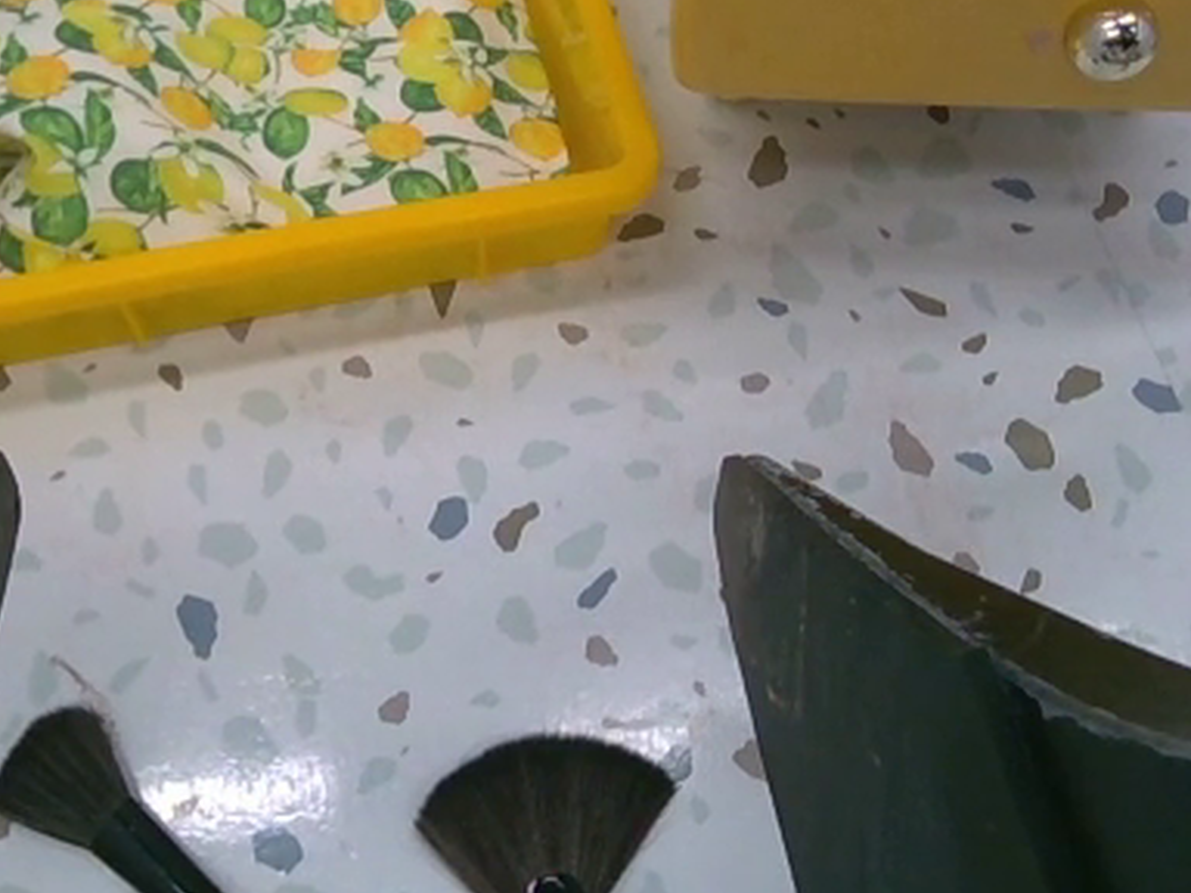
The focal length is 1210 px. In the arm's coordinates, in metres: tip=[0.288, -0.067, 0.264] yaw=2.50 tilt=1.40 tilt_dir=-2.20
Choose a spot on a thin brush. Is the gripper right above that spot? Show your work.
Thin brush: pixel (544, 817)
Spot straight below the gripper: (459, 798)
Error right in the picture ≈ 0.024 m
Error up in the picture ≈ -0.006 m
Picture right, in the arm's axes = (cos(yaw), sin(yaw)) = (cos(2.50), sin(2.50)) = (-0.801, 0.598)
Picture up, in the arm's axes = (-sin(yaw), cos(yaw)) = (-0.598, -0.801)
Move = error right · picture right + error up · picture up = 0.024 · (-0.801, 0.598) + (-0.006) · (-0.598, -0.801) = (-0.016, 0.019) m
New position = tip + move = (0.288, -0.067) + (-0.016, 0.019) = (0.272, -0.048) m
Distance to move = √((-0.016)² + 0.019²) = 0.025 m
Lined up (within 0.02 m)? 0.025 ≥ 0.02, so no
